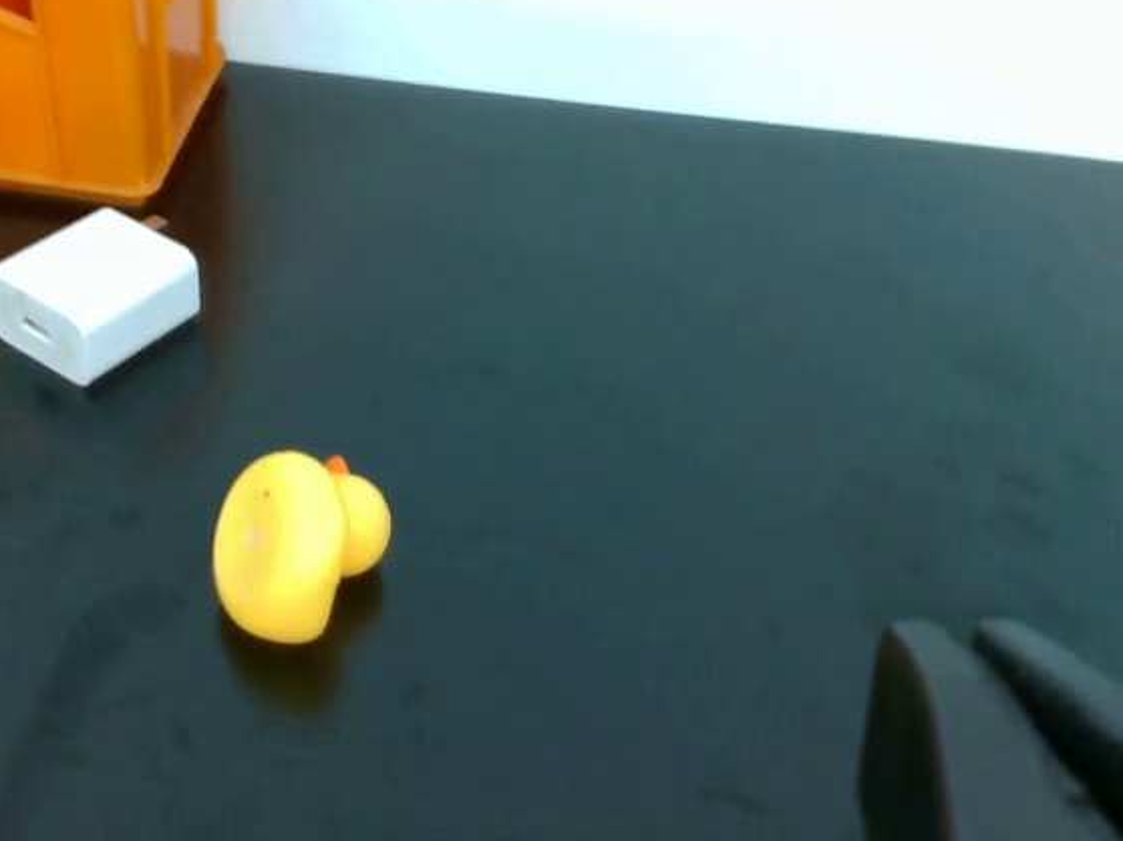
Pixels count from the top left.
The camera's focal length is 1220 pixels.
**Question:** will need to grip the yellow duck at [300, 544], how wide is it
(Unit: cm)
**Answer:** The yellow duck at [300, 544]: about 5 cm.

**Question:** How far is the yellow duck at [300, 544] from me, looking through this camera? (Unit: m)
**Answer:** I'd say 0.33 m.

